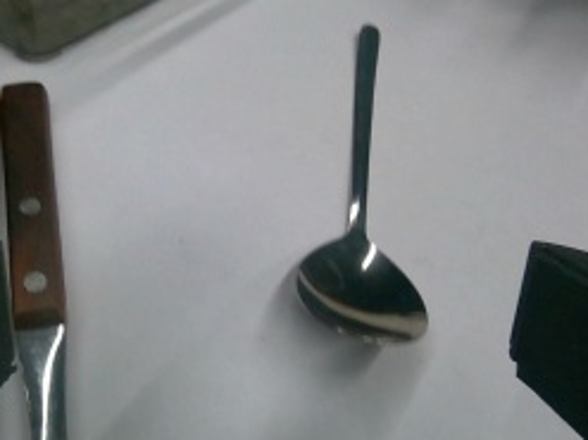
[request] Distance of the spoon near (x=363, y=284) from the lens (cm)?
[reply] 15.3
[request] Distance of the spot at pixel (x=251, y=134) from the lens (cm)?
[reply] 20.1
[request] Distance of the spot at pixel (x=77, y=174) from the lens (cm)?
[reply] 16.7
